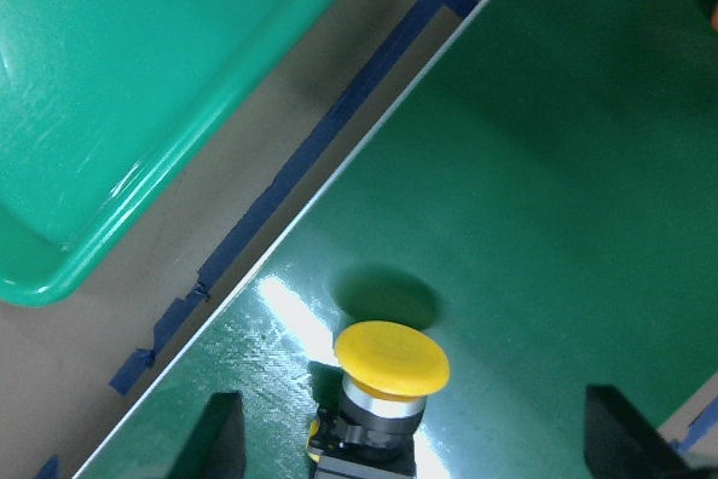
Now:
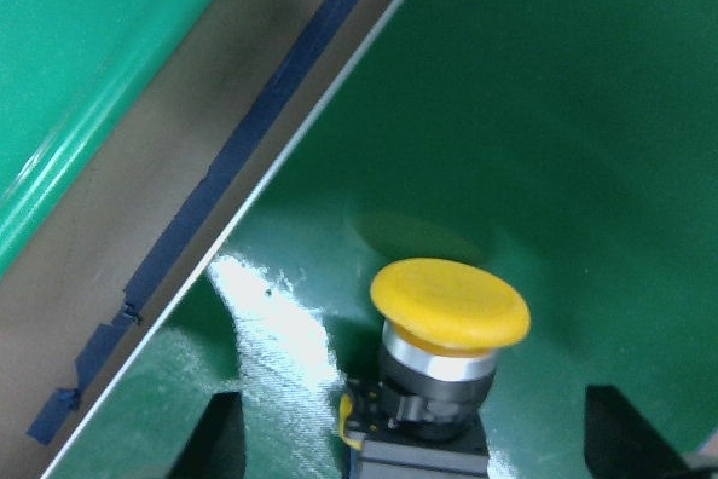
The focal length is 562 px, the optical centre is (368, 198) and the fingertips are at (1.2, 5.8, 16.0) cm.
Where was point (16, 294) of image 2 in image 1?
[113, 269]
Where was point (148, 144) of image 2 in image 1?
[228, 157]
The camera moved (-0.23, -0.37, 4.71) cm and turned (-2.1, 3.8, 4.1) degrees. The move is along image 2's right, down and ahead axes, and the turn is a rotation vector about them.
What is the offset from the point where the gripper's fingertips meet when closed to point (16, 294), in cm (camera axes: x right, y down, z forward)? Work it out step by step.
In image 1: (113, 269)
Lens distortion: small
With the camera's turn undone = (113, 269) rotated by (2.1, -3.8, -4.1) degrees = (73, 270)
Parallax in x = 73 - 16 = 57 px
Pixels from centre = 73 - 368 = -295 px
Depth = (focal length * move right - pixels from centre * move ahead) / parallax = (562 * (-0.23) - (-295) * 4.71) / 57 = (-129.26 - (-1389.45)) / 57 = 1260.19 / 57 = 22.1 cm
Right of the camera = (x - centre x) * depth / focal length = (16 - 368) * 22.1 / 562 = -13.8 cm
Down from the camera = (y - centre y) * depth / focal length = (294 - 198) * 22.1 / 562 = 3.8 cm
Offset = (right, down, depth) - fingertips = (-13.8, 3.8, 22.1) - (1.2, 5.8, 16.0) = (-15.0, -2.0, 6.1) cm
Would the fingertips close on that exact spot? no
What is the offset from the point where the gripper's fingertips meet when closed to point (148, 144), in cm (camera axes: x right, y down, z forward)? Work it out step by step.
In image 1: (228, 157)
Lens distortion: small
With the camera's turn undone = (228, 157) rotated by (2.1, -3.8, -4.1) degrees = (184, 147)
Parallax in x = 184 - 148 = 36 px
Pixels from centre = 184 - 368 = -184 px
Depth = (focal length * move right - pixels from centre * move ahead) / parallax = (562 * (-0.23) - (-184) * 4.71) / 36 = (-129.26 - (-866.64)) / 36 = 737.38 / 36 = 20.5 cm
Right of the camera = (x - centre x) * depth / focal length = (148 - 368) * 20.5 / 562 = -8.0 cm
Down from the camera = (y - centre y) * depth / focal length = (144 - 198) * 20.5 / 562 = -2.0 cm
Offset = (right, down, depth) - fingertips = (-8.0, -2.0, 20.5) - (1.2, 5.8, 16.0) = (-9.2, -7.8, 4.5) cm
Would the fingertips close on that exact spot? no
